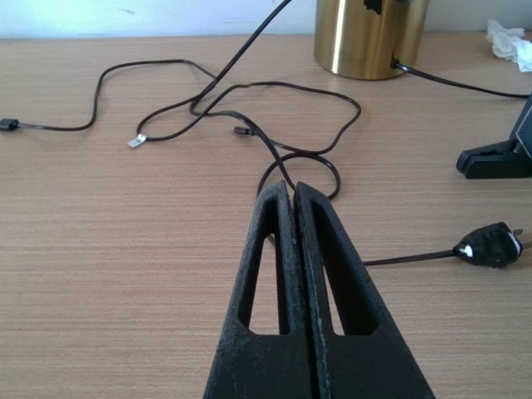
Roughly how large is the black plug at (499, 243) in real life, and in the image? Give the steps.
Physical span ≈ 4.7 cm
Edges: (463, 260), (520, 234)
Span in the image = √((520 - 463)² + (260 - 234)²) = 63 px
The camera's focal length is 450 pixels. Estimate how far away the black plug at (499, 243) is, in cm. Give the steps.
Distance from the camera = focal length · physical span / span in the image = 450 · 4.7 / 63 = 33.6 cm
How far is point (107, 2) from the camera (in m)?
0.54
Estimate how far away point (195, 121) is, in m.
0.42
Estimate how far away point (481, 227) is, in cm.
35.7
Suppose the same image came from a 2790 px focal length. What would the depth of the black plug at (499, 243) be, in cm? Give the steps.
Distance from the camera = focal length · physical span / span in the image = 2790 · 4.7 / 63 = 208.1 cm
